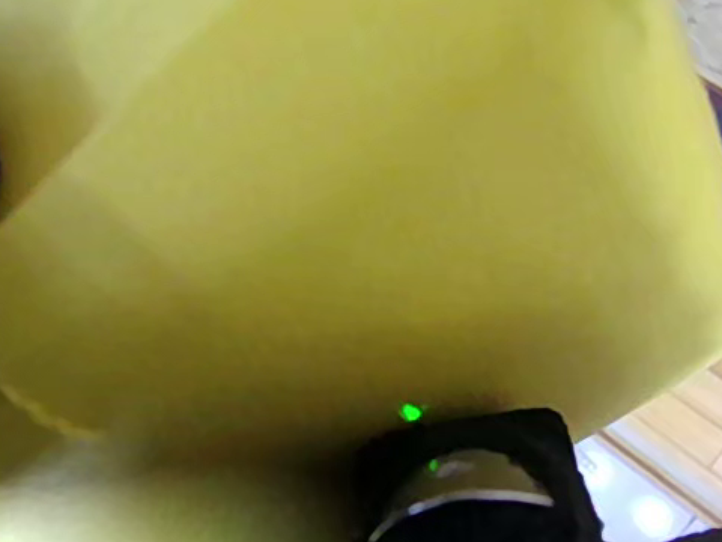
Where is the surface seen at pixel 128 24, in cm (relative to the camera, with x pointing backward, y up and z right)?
(-7.2, 1.9, -1.8)

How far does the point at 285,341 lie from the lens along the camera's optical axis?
0.08 metres

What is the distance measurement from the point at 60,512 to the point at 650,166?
0.223ft

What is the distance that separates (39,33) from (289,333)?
0.109 ft

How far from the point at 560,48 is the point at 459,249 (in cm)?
1.9

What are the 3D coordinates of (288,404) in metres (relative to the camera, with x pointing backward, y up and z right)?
(-0.084, -0.014, -0.007)

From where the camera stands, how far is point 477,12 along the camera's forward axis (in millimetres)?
69

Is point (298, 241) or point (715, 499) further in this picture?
point (715, 499)

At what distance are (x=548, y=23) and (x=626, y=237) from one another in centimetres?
2.3

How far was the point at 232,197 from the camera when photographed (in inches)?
2.88

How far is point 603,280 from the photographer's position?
0.279 ft

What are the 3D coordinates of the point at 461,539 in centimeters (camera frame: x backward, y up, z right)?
(-6.3, -2.1, 0.8)

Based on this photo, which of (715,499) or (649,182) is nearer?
(649,182)

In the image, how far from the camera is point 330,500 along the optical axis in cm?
9.3

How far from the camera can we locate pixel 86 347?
7.7 centimetres

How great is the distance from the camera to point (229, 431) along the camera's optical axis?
84mm

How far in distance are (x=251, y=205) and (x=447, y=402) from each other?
0.103 feet

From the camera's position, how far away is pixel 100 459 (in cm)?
8.2

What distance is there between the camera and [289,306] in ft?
0.26
